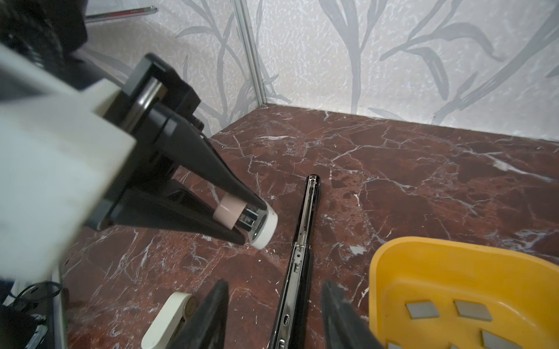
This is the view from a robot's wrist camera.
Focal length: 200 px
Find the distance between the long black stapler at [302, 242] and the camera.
Somewhere near 0.275 m.
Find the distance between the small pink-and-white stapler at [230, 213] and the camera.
Somewhere near 0.130 m.
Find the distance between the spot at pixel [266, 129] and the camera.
Somewhere near 0.614 m.
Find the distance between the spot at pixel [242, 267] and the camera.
Somewhere near 0.295 m.
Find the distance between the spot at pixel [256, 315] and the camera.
Somewhere near 0.244 m.
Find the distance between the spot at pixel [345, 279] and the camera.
Somewhere near 0.254 m.
